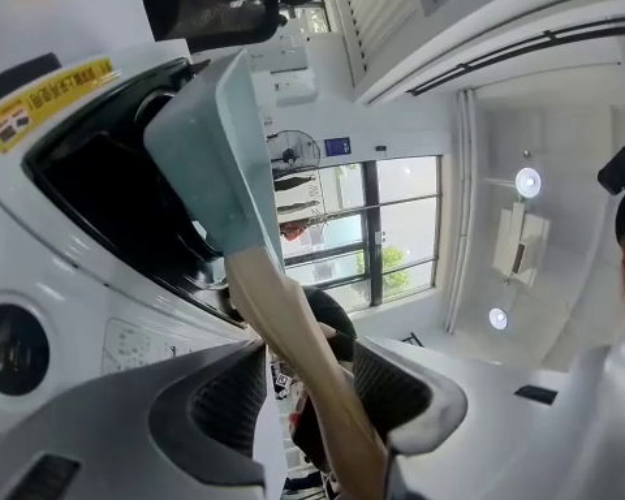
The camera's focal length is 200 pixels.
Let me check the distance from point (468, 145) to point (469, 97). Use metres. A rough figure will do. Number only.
0.9
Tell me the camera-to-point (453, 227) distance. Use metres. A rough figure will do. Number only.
3.8
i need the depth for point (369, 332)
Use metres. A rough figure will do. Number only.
4.5
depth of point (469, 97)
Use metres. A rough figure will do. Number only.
2.4
